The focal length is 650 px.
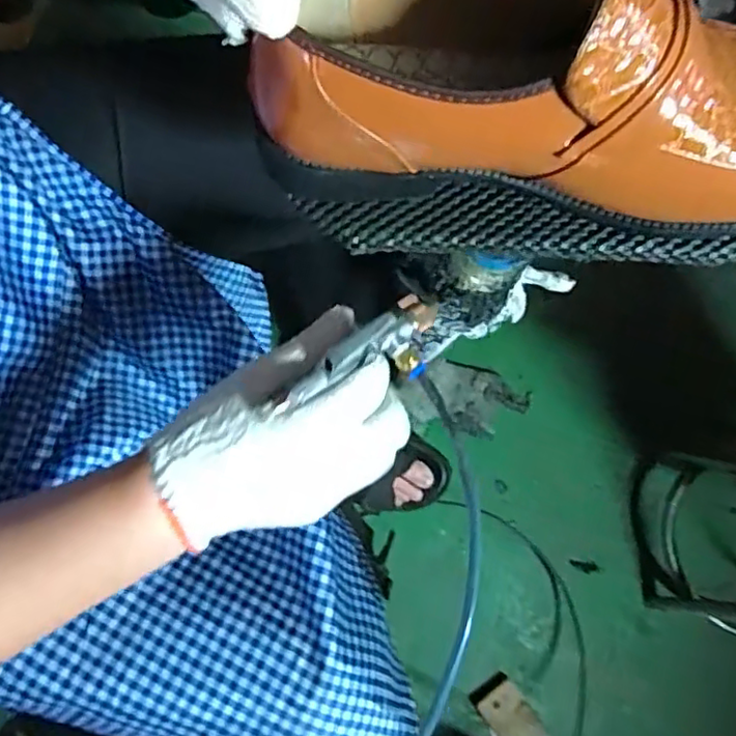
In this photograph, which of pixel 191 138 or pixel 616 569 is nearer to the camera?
pixel 191 138

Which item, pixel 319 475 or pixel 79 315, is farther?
pixel 79 315

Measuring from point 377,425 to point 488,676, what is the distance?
70.0 centimetres

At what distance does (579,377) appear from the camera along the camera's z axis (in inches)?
39.05

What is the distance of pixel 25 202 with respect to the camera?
0.43 metres

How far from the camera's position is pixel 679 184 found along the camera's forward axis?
266mm

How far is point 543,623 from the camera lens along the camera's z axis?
3.023ft

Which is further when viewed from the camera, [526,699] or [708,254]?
[526,699]

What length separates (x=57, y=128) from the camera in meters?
0.47

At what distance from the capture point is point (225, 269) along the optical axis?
0.56 m

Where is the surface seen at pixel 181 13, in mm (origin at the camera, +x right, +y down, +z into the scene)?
(-223, -423, 752)

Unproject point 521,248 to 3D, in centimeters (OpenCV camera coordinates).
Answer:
(7.0, -5.5, 30.4)

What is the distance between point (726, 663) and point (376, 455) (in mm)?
1000

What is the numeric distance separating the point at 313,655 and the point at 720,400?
2.682 feet

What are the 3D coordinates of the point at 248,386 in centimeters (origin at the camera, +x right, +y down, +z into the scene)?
(-6.3, 0.9, 33.6)

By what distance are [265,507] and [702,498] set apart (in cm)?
85.5

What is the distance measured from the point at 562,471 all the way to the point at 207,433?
2.427 feet

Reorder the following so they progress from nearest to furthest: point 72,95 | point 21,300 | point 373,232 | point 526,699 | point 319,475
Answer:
1. point 373,232
2. point 319,475
3. point 21,300
4. point 72,95
5. point 526,699

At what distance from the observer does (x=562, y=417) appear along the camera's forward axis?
0.97 metres

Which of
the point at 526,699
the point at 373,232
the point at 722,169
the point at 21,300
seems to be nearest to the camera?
the point at 722,169

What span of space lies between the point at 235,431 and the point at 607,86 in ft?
0.71

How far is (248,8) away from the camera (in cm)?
19.9

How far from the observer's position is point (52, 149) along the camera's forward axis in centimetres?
44.0
